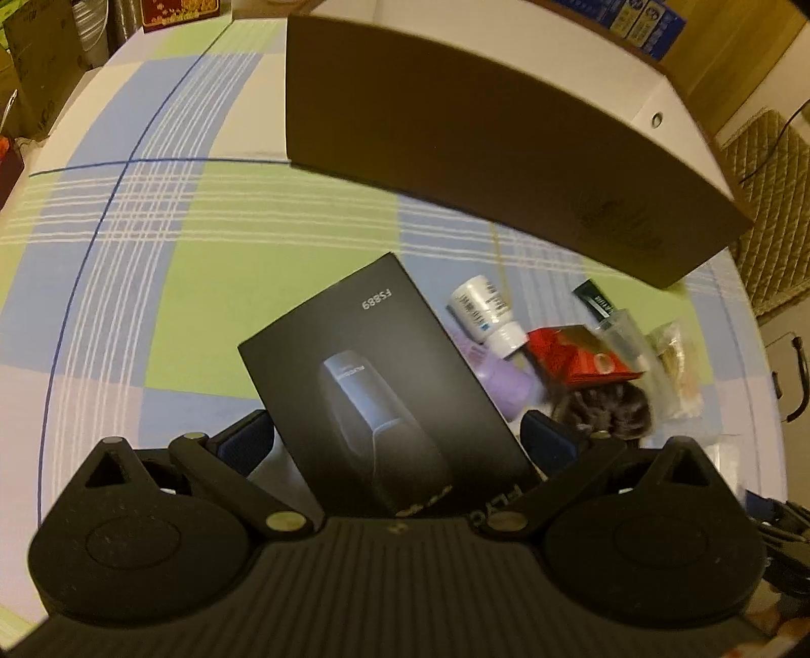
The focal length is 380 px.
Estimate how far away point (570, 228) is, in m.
0.252
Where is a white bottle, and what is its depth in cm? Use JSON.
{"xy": [479, 307], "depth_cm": 20.5}
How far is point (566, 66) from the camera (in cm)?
32.6
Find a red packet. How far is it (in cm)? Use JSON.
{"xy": [575, 357], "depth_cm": 18.0}
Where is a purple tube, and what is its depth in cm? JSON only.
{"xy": [504, 382], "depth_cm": 18.3}
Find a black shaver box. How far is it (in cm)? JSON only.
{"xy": [380, 414], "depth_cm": 14.0}
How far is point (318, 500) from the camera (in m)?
0.133
